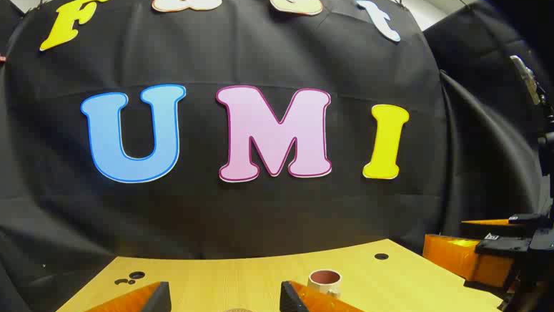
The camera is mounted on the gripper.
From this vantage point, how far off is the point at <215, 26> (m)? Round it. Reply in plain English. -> Seen from the camera, the point at <215, 26> lies at a depth of 0.63 meters.
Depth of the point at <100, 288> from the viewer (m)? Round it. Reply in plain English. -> In camera coordinates, the point at <100, 288> has a depth of 0.38 meters.
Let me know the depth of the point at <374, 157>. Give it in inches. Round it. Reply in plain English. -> In camera coordinates, the point at <374, 157> has a depth of 31 inches.
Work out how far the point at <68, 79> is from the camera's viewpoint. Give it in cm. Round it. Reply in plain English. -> The point at <68, 79> sits 49 centimeters from the camera.
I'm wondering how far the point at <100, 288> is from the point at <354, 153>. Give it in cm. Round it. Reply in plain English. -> Going straight from the point at <354, 153> to the point at <100, 288> covers 92 centimeters.
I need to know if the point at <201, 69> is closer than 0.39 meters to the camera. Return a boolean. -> False
